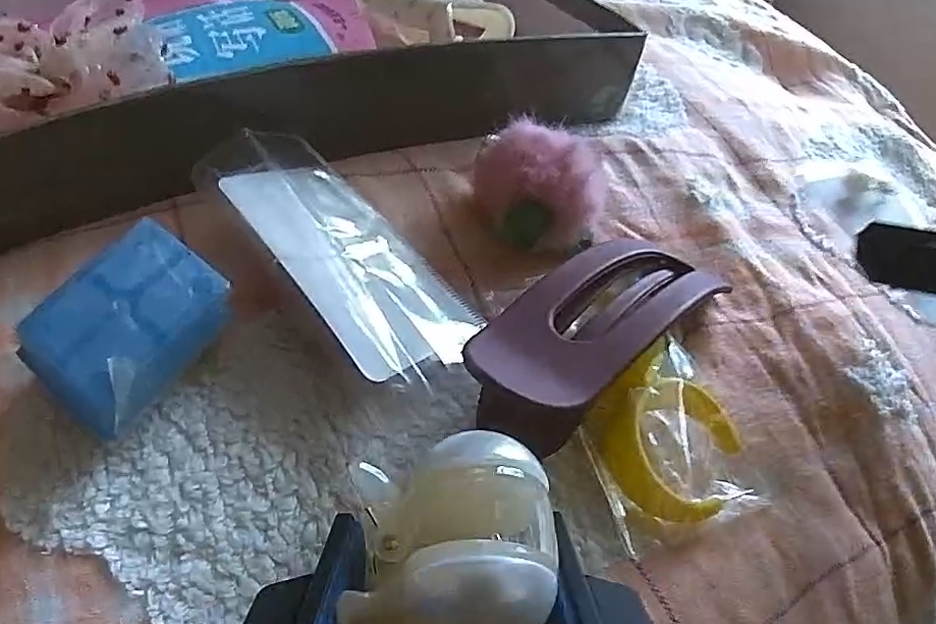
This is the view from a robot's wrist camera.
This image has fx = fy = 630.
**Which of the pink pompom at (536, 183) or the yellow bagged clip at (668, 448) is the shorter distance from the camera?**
The yellow bagged clip.

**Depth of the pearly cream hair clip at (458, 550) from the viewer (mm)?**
About 90 mm.

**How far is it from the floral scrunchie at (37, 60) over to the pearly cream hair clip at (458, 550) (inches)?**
About 8.5 in.

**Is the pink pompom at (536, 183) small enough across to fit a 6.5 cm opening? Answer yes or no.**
Yes.

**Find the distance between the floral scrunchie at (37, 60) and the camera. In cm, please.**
About 16.6 cm.

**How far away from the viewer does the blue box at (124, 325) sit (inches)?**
About 4.6 in.

